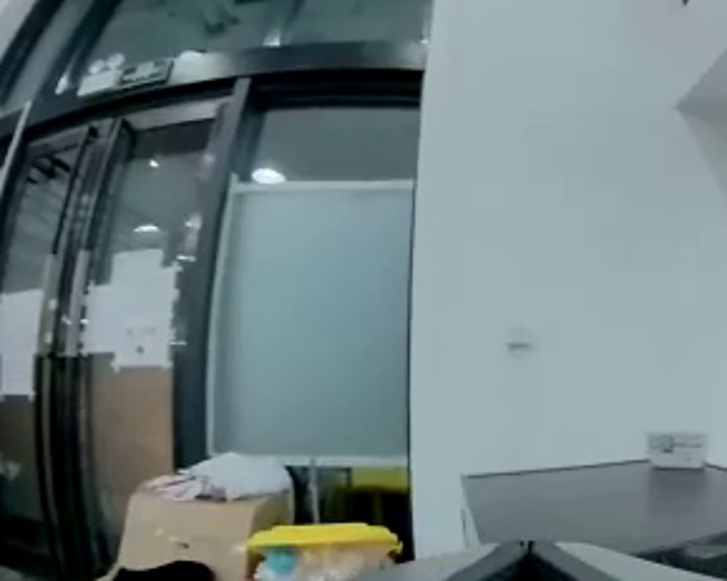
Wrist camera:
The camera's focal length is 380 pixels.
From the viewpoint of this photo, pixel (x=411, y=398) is 48 in away.
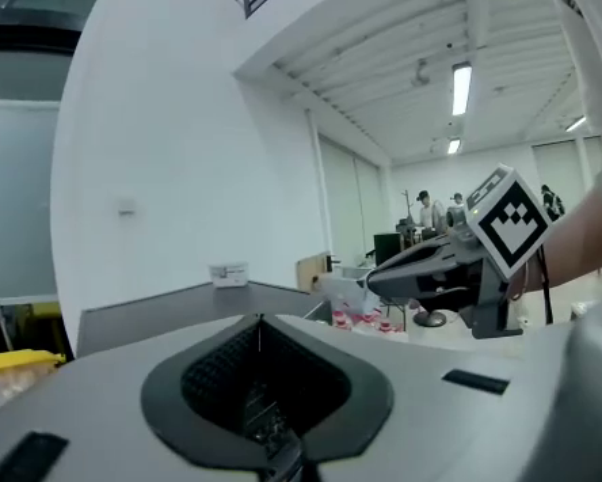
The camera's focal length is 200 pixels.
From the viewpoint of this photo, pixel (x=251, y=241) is 58 in away.
